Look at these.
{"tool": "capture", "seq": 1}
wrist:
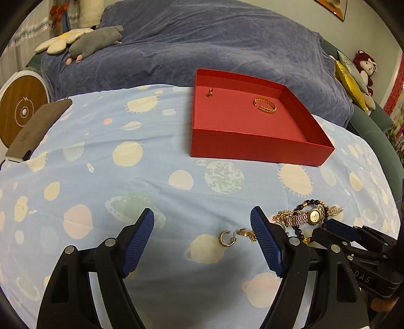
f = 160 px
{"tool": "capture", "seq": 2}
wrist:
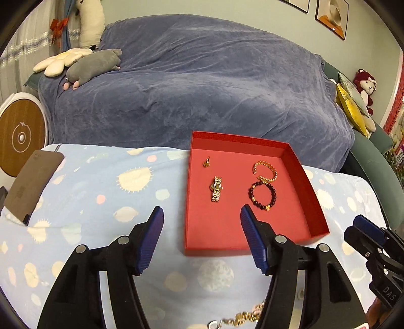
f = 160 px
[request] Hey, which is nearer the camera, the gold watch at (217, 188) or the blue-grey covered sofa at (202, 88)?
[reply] gold watch
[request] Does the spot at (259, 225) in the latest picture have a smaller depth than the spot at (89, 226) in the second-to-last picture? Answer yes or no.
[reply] yes
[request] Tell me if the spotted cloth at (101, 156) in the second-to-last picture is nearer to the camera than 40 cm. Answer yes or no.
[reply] yes
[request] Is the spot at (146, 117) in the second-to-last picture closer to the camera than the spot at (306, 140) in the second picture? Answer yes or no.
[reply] yes
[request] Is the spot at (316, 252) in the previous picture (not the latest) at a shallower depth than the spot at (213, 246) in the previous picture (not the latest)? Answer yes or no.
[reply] yes
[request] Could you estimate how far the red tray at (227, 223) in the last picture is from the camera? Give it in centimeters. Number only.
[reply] 24.3
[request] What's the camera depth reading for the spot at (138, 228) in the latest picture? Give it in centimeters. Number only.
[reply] 8.6
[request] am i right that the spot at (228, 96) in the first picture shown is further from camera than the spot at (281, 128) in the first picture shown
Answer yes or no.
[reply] yes
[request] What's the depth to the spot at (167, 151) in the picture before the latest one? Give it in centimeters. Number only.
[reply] 20.9
